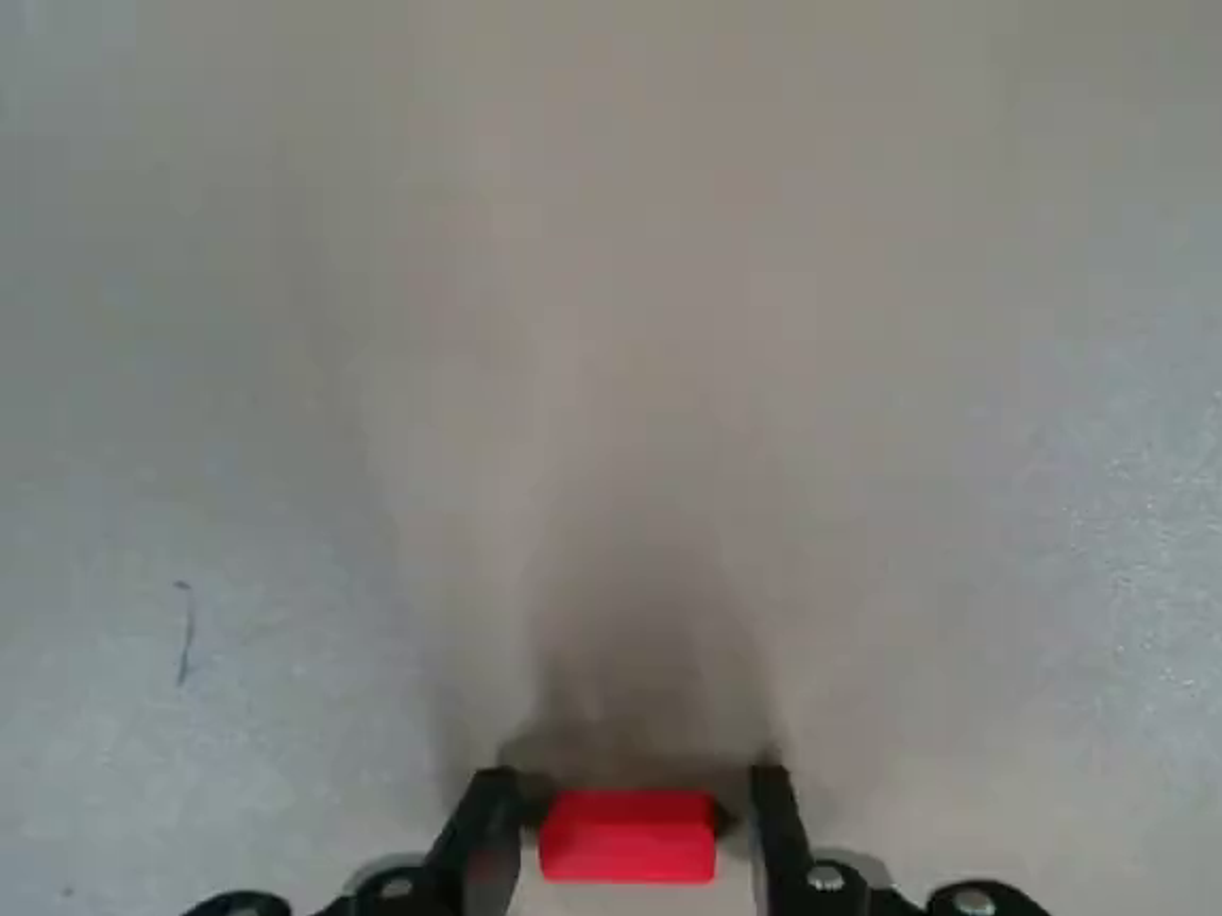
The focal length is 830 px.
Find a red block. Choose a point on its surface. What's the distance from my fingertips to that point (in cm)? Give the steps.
Where the fingertips would meet: at (637, 802), depth: about 15.6 cm
Red block: at (602, 834), depth: about 14.7 cm
Forward = object depth - fingertip depth = 14.7 - 15.6 = -0.9 cm
Right of the fingertips: about -0.6 cm
Down from the fingertips: about 0.3 cm
Distance = sqrt(forward^2 + right^2 + down^2) = sqrt((-0.9)^2 + (-0.6)^2 + 0.3^2) = 1.1 cm
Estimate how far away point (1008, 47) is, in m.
0.134
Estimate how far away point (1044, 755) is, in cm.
15.2
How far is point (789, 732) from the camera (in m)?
0.154
